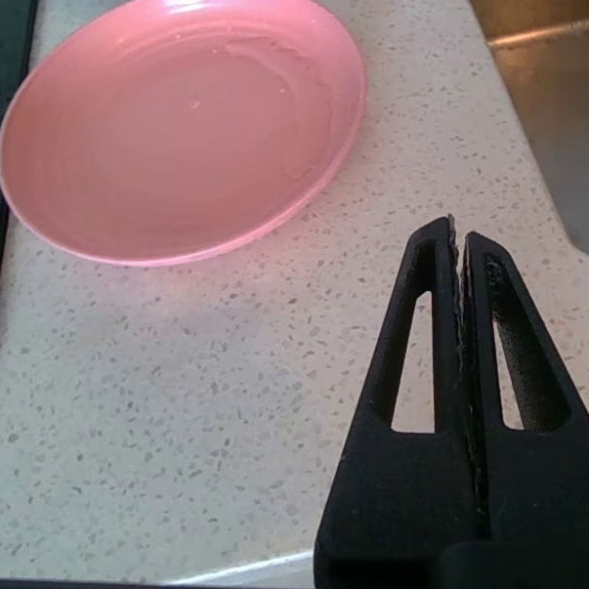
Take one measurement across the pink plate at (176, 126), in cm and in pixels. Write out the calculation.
Physical span ≈ 19.8 cm
Edge pixels: (4, 194), (360, 55)
Apparent span = √((360 − 4)² + (194 − 55)²) = 382 px
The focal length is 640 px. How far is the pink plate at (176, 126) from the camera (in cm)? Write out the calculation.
Distance from the camera = focal length × physical span ÷ apparent span = 640 × 19.8 ÷ 382 = 33.2 cm
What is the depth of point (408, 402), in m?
0.267
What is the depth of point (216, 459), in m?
0.272
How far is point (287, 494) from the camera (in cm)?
26.2
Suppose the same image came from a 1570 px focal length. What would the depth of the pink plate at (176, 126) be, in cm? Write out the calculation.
Distance from the camera = focal length × physical span ÷ apparent span = 1570 × 19.8 ÷ 382 = 81.4 cm
